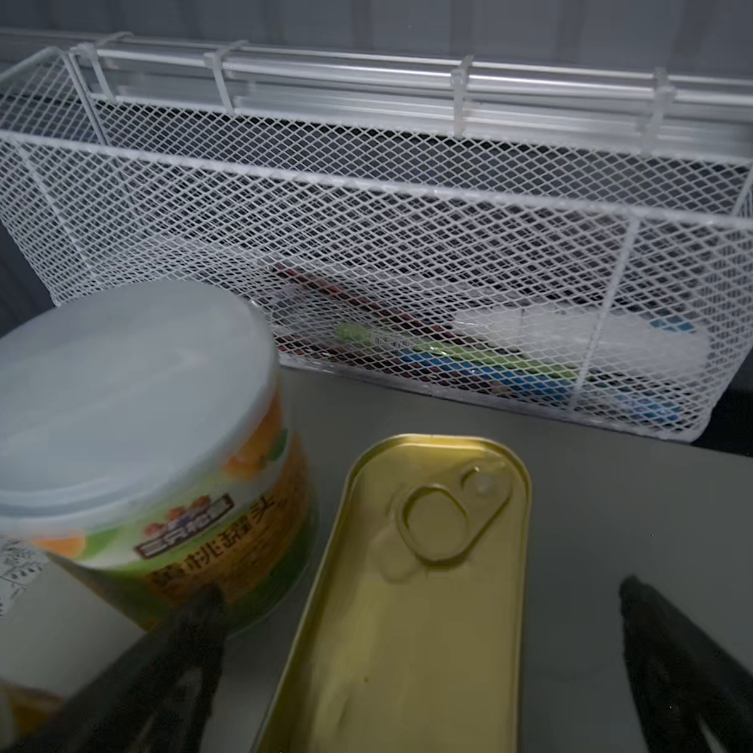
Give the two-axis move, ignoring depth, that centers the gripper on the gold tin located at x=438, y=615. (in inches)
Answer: right 0.2 inches, down 0.5 inches
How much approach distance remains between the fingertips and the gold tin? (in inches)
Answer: about 0.3 inches
